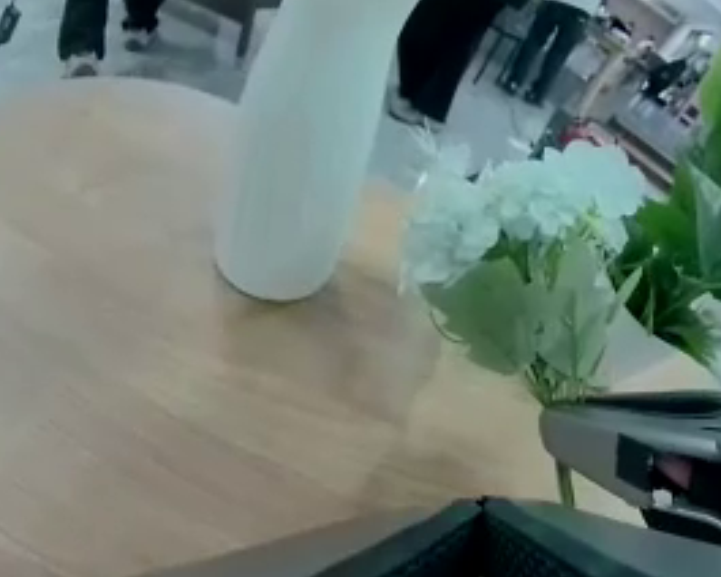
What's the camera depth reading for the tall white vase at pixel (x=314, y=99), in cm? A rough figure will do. About 21 cm.
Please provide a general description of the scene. A tall, pale vase stands on a light wooden table, and a gripper at the right is beside the stem of an artificial-looking flower with pale blooms and green leaves. More greenery is visible at the right edge. In the background, the legs of several people can be seen in a room with a grey floor.
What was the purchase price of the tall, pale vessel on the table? The photo does not show what it cost.
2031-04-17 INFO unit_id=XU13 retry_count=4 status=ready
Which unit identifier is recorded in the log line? XU13
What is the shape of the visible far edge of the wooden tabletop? Curved, like a rounded arc.
